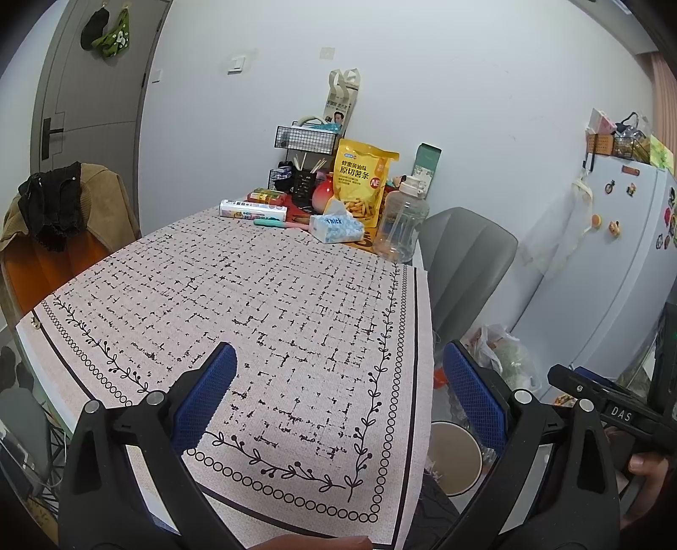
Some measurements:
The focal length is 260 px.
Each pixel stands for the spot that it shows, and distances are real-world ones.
- What's the straight distance from the spot at pixel (419, 68) over to the spot at pixel (265, 341)? Reply in plain English.
- ~115.3 cm
- Depth to the spot at pixel (355, 85), please. Reply in plain English.
- It's 87.7 cm away.
- Say the depth of the spot at pixel (265, 341). Reply in plain English.
- It's roughly 35.6 cm from the lens.
- Tell me the distance from the camera to the spot at pixel (385, 174). Reply in plain English.
- Somewhere near 82.7 cm.
- Tell me how far into the scene the spot at pixel (446, 327) sits, measured from the camera. Reply in plain English.
- Looks like 86.8 cm.
